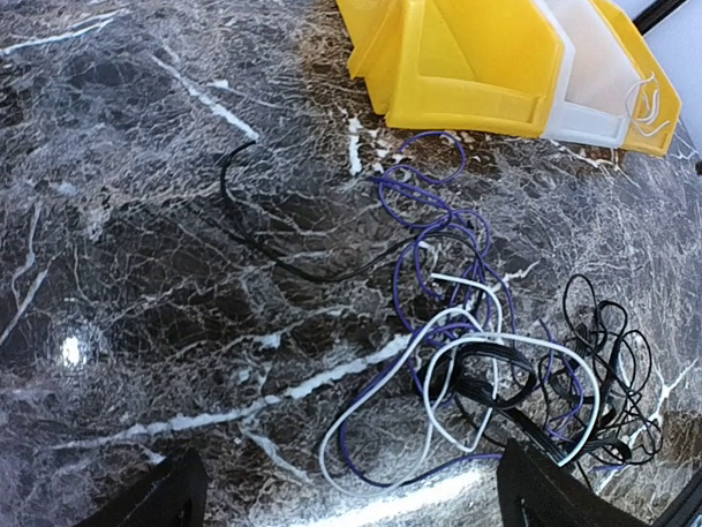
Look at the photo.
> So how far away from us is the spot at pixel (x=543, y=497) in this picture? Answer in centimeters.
About 7.2 cm.
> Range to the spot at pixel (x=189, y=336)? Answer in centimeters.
About 15.4 cm.
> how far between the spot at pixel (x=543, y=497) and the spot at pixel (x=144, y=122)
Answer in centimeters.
About 21.8 cm.
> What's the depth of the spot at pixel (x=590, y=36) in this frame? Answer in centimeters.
About 27.0 cm.
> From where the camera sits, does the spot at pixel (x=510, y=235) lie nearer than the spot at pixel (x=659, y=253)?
Yes.
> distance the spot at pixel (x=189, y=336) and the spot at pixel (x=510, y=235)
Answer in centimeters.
About 19.1 cm.
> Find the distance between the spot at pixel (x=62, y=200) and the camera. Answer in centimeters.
About 14.8 cm.
